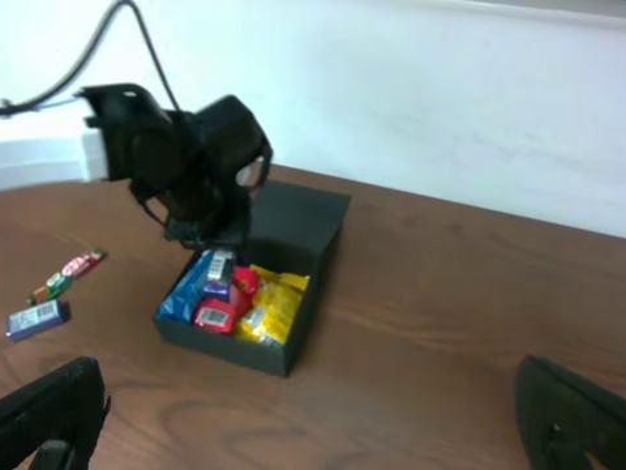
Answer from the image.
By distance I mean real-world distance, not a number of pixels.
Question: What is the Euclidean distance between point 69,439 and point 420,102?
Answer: about 79 cm

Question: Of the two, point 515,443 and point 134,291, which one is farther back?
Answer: point 134,291

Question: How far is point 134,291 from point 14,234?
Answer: about 30 cm

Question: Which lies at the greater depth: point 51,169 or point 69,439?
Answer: point 51,169

